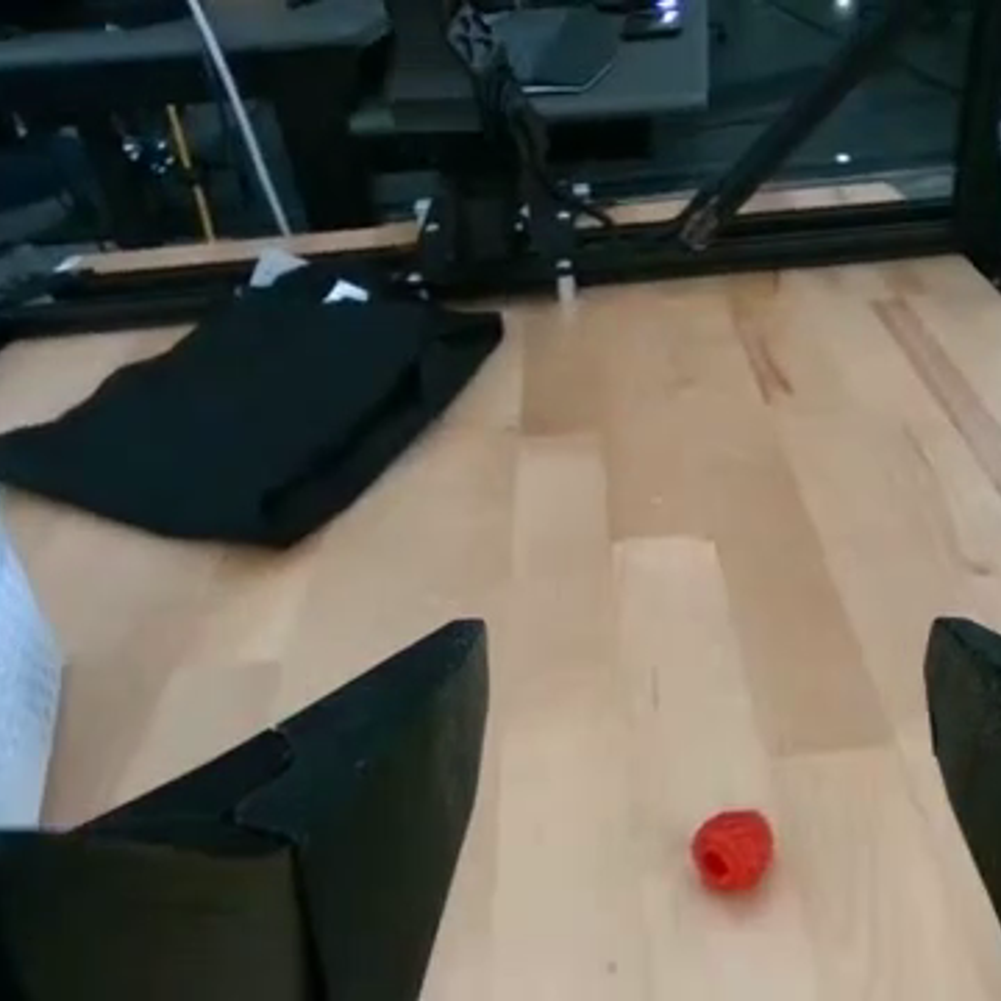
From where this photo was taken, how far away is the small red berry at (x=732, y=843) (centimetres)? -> The camera is 27.1cm from the small red berry at (x=732, y=843).
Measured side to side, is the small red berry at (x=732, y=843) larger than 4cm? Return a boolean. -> False
